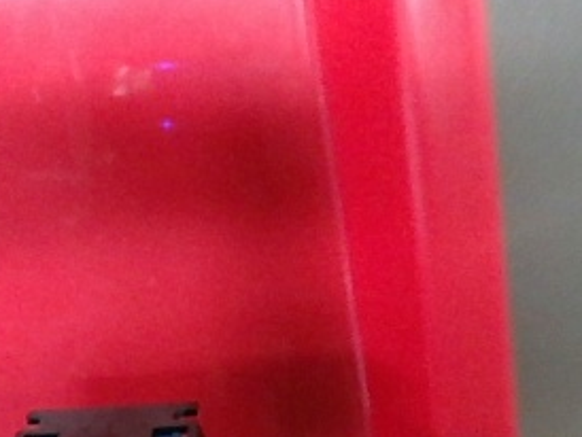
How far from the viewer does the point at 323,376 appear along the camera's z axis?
0.593 feet

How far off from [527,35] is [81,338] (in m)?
0.110

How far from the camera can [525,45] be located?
17.1 cm

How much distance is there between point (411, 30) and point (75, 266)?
0.081m

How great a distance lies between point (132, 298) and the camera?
172mm

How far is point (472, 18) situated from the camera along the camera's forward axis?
5.59 inches

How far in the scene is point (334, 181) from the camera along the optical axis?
0.171m

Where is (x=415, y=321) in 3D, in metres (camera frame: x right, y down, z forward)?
(0.023, 0.020, 0.160)

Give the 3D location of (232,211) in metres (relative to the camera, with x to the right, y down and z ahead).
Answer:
(-0.012, -0.001, 0.171)

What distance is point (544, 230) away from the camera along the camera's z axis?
18.0cm

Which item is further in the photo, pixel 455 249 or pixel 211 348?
pixel 211 348

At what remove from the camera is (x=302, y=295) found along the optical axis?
176 millimetres

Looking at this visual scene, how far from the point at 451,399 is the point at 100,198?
80 millimetres

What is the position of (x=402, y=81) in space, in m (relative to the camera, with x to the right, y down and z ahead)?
(0.019, -0.023, 0.147)

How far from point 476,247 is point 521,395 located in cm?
5.0

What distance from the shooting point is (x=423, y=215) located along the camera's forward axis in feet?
0.499

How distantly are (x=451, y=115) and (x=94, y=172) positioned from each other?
0.230 feet

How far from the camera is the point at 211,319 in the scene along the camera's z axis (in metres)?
0.175

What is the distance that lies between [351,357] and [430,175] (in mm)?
49
